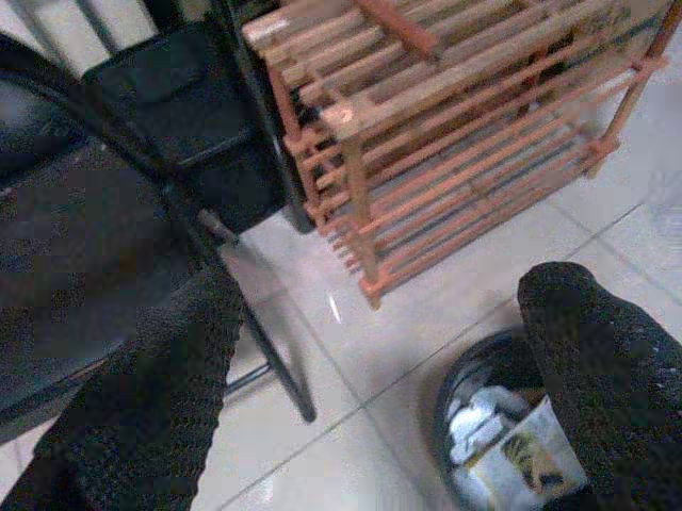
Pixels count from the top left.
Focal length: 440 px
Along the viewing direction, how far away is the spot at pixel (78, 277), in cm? 47 cm.
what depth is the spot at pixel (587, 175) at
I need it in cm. 90 cm.
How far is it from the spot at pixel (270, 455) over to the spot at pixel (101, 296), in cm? 40 cm.
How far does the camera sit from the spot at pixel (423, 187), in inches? 37 in.
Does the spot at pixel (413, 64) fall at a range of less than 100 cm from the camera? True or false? True.
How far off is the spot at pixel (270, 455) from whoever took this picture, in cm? 70 cm.
